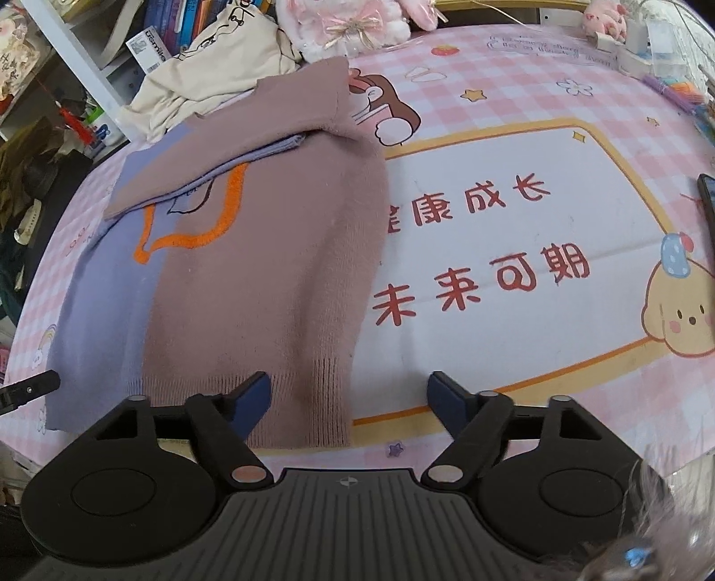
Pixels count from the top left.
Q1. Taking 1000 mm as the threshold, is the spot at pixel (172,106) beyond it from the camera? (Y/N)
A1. N

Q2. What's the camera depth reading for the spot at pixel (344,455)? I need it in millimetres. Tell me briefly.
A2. It's 157 mm away.

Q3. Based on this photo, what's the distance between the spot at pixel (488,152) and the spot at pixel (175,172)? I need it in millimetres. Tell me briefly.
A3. Estimated: 309 mm.

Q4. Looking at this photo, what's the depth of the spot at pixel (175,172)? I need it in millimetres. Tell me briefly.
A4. 313 mm.

